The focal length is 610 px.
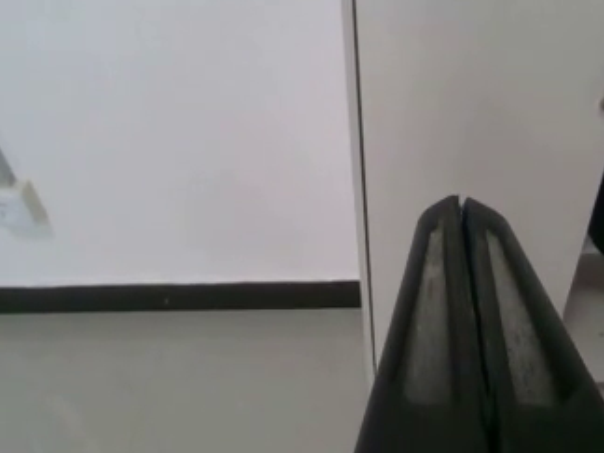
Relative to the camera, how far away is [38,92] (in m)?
0.955

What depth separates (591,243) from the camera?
0.786 metres

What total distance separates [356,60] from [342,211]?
0.537 meters

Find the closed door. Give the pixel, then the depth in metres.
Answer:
(489, 125), 0.568 metres

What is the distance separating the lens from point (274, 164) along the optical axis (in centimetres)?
99.9

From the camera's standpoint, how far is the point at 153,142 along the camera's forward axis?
0.992m

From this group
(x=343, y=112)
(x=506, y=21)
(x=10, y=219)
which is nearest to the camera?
(x=506, y=21)

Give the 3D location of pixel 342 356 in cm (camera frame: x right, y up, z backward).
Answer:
(7.6, -24.0, -113.0)

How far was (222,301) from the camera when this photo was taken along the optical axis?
1.222 m

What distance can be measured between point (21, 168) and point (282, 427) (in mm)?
588

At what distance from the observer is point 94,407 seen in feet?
3.696

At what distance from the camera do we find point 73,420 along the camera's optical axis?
111.5 cm

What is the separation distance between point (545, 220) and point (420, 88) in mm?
223

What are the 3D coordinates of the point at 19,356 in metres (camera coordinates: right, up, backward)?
(-0.509, -0.241, -1.224)

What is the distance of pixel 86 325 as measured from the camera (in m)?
1.256

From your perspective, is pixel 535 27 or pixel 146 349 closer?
pixel 535 27

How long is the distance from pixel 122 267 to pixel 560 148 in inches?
33.70
